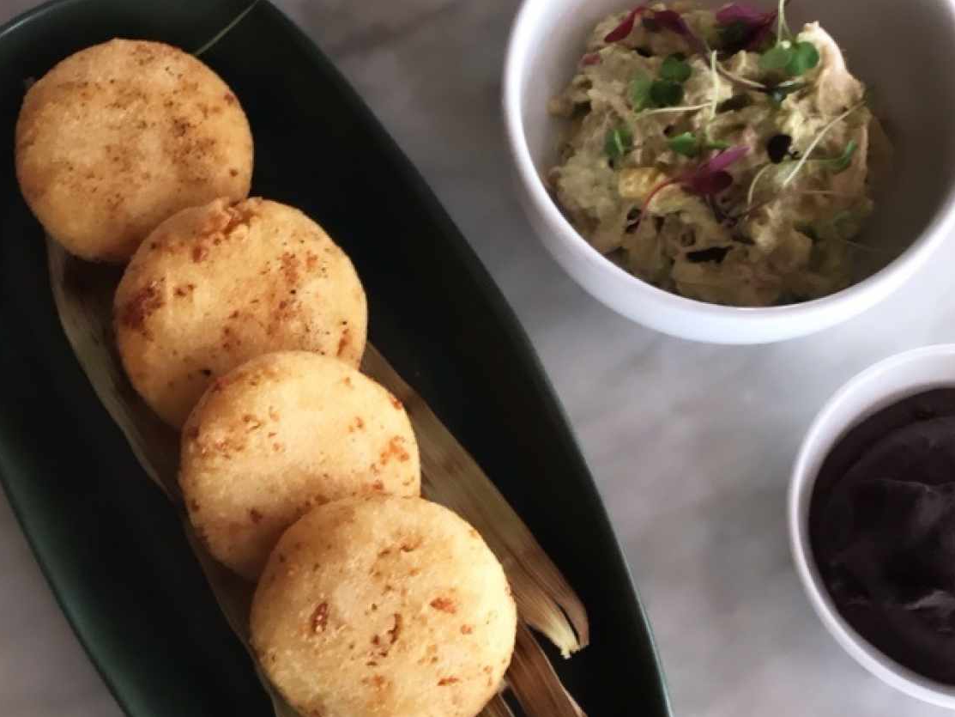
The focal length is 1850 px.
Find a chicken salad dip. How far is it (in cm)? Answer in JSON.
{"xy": [719, 153], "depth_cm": 47.2}
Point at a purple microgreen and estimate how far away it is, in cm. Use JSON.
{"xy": [700, 177], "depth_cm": 47.2}
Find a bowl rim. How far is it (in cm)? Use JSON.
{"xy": [683, 303], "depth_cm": 45.5}
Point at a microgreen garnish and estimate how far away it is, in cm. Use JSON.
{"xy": [786, 43], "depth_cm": 47.5}
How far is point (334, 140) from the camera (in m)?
0.498
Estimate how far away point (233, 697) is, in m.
0.468
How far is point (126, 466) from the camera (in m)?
0.478
